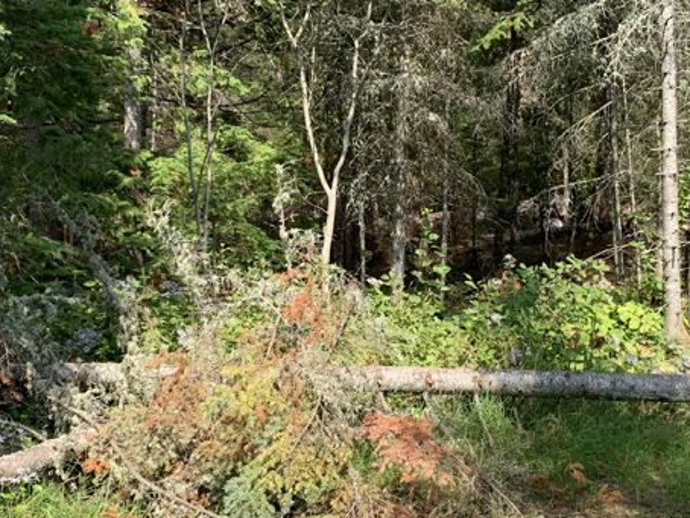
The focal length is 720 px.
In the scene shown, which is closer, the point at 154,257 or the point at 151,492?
the point at 151,492

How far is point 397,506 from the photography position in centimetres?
448

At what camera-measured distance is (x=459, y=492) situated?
452cm

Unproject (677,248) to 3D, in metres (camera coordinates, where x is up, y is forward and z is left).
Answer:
(0.14, 9.25, -4.51)

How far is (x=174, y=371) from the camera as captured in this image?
5.16m

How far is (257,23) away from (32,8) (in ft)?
17.8

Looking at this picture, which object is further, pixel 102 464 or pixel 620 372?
pixel 620 372

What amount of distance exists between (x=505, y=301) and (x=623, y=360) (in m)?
1.40

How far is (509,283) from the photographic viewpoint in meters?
8.48

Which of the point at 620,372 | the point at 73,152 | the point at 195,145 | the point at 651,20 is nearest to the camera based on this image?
the point at 620,372

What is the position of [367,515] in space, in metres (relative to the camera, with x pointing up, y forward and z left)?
(-1.53, 4.28, -0.14)

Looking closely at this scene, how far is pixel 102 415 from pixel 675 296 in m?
7.45

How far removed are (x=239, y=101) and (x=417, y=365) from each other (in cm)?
715

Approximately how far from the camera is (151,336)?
611 centimetres

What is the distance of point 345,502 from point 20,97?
5422 mm

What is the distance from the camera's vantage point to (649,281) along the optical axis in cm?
1109

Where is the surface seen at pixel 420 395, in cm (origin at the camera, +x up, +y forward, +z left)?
(-118, 614, -67)

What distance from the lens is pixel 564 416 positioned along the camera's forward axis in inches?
249

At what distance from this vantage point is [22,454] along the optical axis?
15.7 ft

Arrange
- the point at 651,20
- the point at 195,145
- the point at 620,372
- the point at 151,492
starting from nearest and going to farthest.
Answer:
1. the point at 151,492
2. the point at 620,372
3. the point at 651,20
4. the point at 195,145

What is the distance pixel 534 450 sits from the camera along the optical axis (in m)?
5.76

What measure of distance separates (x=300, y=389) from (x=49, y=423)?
2.13 m
